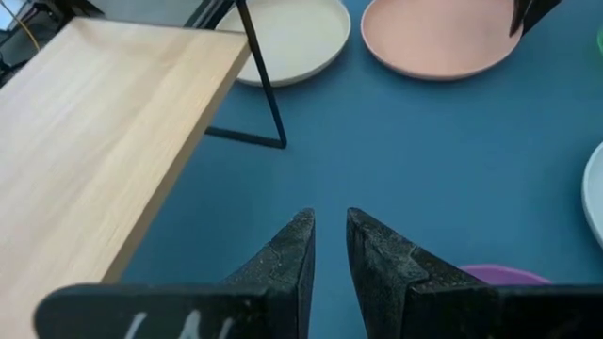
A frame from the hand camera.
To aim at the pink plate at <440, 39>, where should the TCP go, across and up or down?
Right 17.1 centimetres, up 8.6 centimetres

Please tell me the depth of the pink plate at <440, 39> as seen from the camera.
About 40.5 centimetres

